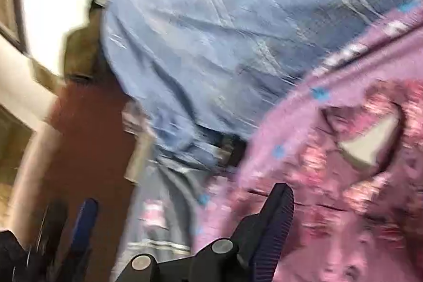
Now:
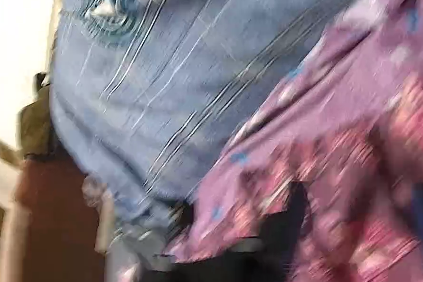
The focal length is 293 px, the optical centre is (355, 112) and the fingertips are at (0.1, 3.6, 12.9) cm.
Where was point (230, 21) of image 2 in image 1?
out of view
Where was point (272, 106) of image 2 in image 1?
[374, 39]
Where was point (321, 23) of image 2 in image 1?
out of view
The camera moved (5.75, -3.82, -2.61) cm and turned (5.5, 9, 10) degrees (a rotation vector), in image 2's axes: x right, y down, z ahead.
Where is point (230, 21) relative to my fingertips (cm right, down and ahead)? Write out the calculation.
Same point in image 1: out of view, so can't triangulate
Estimated depth: about 29.5 cm
Right of the camera: about -14.0 cm
Down from the camera: about -10.2 cm
From the fingertips = (right, down, depth) - fingertips = (-14.0, -10.2, 29.5) - (0.1, 3.6, 12.9) = (-14.1, -13.8, 16.6) cm
Between the fingers? no
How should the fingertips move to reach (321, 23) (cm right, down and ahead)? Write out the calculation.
Same point in image 1: out of view, so can't triangulate
Estimated depth: about 29.0 cm
Right of the camera: about -3.5 cm
Down from the camera: about -9.1 cm
From the fingertips = (right, down, depth) - fingertips = (-3.5, -9.1, 29.0) - (0.1, 3.6, 12.9) = (-3.6, -12.7, 16.1) cm
Between the fingers? no
